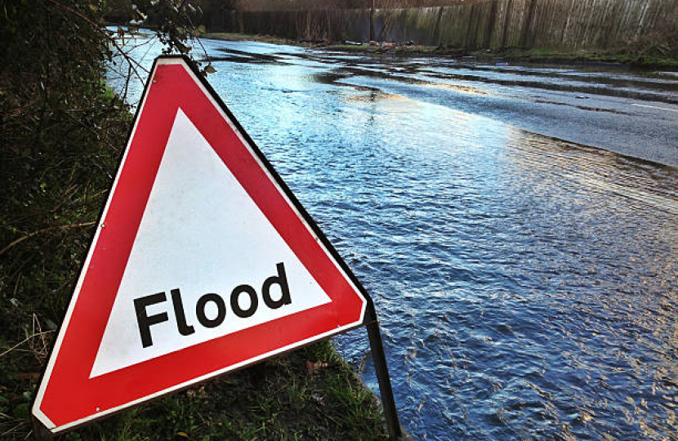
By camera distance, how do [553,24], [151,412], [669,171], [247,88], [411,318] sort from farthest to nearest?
[553,24] → [247,88] → [669,171] → [411,318] → [151,412]

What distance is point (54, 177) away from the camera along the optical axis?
2617 mm

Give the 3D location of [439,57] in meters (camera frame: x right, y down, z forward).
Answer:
(5.71, -9.30, 28.17)

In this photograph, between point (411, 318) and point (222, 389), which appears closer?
point (222, 389)

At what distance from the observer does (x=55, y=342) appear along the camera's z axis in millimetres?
1253

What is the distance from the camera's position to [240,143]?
1.49m

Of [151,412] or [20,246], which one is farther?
[20,246]

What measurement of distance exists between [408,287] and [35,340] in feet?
6.65

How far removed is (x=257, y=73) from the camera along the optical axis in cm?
1619

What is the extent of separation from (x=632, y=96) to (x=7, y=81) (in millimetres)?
13289

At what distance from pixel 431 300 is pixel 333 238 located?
3.60 ft

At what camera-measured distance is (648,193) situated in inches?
199

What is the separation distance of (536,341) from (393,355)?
30.7 inches

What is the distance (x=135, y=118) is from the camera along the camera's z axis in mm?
1377

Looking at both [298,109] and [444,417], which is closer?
[444,417]

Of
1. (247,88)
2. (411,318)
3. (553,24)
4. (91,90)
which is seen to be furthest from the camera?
(553,24)

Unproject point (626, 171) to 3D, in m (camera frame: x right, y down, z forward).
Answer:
(3.45, -0.59, 5.92)

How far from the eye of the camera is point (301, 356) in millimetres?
2342

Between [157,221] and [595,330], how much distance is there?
2.42 meters

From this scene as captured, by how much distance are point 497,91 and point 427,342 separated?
11560 mm

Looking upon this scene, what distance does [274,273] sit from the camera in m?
1.54

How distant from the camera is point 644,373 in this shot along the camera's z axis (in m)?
2.37

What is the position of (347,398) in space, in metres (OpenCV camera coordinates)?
(0.04, 0.74, 2.04)
